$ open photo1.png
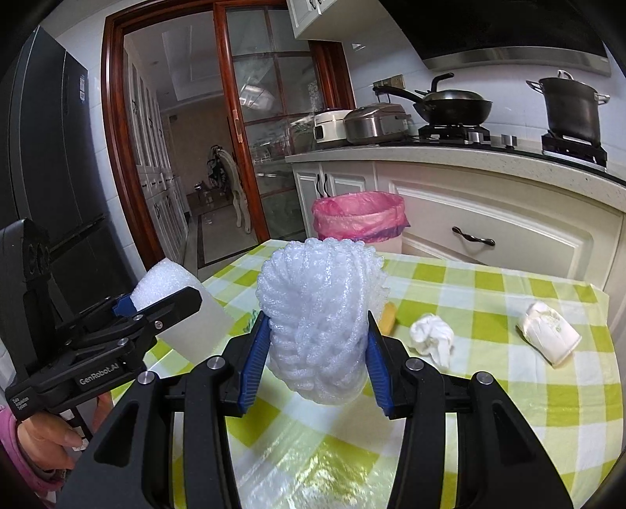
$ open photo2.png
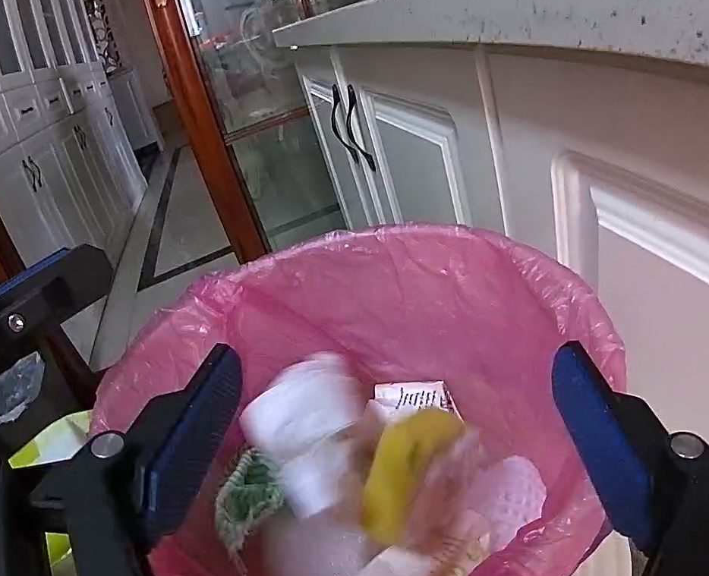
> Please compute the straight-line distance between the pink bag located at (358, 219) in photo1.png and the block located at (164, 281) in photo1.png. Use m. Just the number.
0.420
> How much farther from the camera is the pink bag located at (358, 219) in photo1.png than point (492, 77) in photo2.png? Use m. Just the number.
0.239
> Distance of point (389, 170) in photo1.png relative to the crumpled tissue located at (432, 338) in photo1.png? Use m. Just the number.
0.585
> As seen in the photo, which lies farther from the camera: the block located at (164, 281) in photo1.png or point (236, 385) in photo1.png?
block located at (164, 281) in photo1.png
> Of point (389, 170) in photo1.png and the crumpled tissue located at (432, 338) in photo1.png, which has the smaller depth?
crumpled tissue located at (432, 338) in photo1.png
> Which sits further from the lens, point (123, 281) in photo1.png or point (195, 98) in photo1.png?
point (195, 98) in photo1.png
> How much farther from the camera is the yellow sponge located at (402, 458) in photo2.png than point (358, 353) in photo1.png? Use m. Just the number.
0.118
